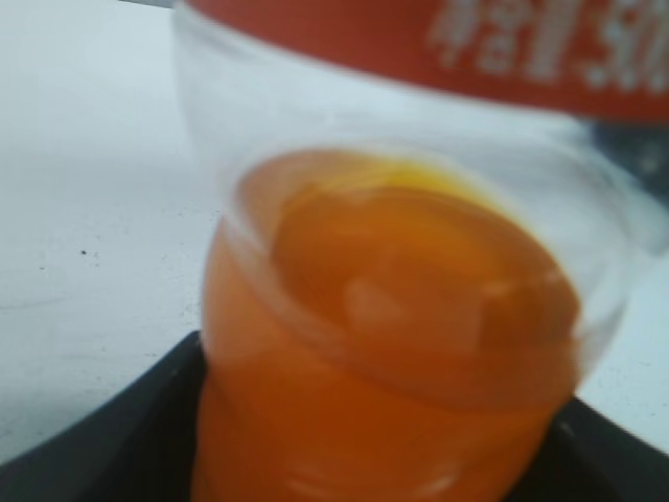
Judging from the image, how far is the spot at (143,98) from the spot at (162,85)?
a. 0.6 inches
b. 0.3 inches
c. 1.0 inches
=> c
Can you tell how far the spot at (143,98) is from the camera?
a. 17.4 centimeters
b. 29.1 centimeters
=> b
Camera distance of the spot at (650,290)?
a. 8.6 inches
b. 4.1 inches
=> a
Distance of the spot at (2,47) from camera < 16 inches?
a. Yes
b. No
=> a
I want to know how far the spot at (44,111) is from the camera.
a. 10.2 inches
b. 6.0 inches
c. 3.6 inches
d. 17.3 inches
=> a
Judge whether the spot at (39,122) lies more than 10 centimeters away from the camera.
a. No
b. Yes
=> b
